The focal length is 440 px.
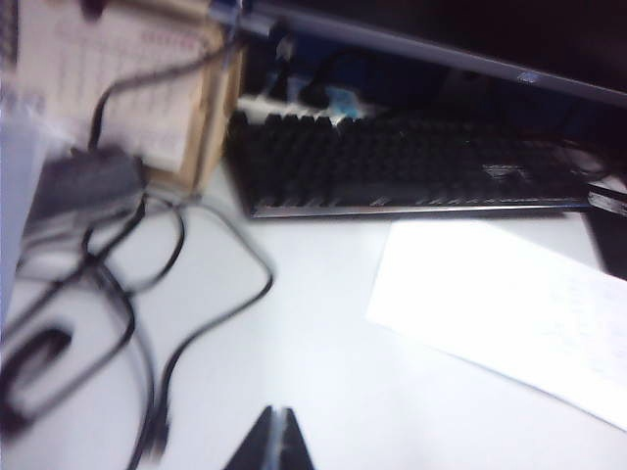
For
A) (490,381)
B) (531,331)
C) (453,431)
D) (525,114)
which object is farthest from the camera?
(525,114)

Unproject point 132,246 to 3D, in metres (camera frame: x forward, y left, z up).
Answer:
(0.351, 0.149, -0.008)

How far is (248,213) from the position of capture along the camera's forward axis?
40.5 cm

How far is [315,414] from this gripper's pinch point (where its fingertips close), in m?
0.211

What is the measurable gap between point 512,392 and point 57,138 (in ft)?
1.343

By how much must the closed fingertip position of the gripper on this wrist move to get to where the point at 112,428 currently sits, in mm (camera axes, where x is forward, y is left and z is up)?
(157, 109, -71)

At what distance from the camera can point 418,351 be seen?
35.2cm

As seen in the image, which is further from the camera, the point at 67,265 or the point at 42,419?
the point at 67,265

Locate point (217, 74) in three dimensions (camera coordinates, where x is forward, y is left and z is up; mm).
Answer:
(364, 85, 132)

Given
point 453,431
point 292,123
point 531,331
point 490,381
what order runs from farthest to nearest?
point 292,123 → point 531,331 → point 490,381 → point 453,431

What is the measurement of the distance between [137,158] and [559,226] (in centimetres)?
48.7

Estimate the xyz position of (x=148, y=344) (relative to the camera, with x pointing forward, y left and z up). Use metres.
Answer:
(0.295, 0.115, -0.071)

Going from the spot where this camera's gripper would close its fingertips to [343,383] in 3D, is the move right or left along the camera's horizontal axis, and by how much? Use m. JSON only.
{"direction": "right", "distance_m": 0.024}

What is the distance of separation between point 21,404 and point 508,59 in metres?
0.527

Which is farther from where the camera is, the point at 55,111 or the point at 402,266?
the point at 402,266

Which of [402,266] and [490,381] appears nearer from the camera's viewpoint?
[490,381]

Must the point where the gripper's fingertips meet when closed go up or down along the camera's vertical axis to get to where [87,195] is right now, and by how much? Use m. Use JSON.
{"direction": "up", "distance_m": 0.069}

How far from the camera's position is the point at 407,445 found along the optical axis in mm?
293

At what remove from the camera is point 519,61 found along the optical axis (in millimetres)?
491

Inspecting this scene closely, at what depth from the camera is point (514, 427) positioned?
0.326 m

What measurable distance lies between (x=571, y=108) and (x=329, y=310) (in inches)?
22.89

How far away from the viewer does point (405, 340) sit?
0.356 meters

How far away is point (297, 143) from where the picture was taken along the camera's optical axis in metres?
0.456

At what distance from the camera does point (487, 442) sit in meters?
0.310

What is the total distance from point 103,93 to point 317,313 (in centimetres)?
24.4

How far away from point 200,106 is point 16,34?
0.140 m

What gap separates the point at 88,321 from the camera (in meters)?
0.294
